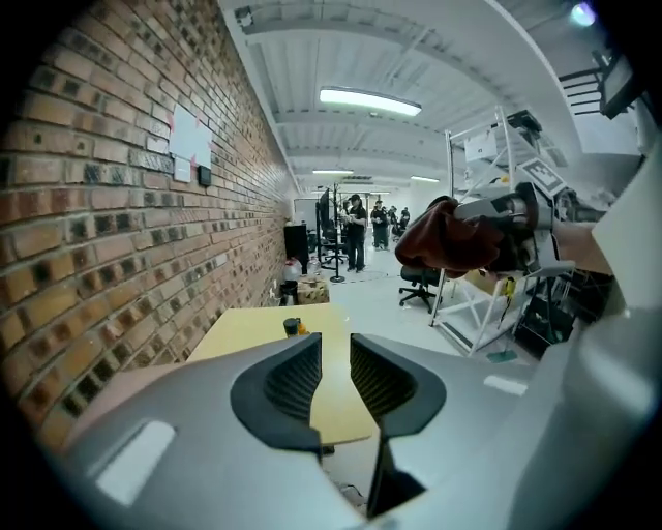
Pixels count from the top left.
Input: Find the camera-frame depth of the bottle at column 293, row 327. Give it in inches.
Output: 13.4 in
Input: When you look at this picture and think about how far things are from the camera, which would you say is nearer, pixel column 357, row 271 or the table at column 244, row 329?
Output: the table at column 244, row 329
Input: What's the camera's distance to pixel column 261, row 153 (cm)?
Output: 140.9 cm
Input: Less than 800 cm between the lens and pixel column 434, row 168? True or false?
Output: true
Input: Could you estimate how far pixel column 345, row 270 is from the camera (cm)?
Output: 339.7 cm
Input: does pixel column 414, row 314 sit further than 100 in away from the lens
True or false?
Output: false
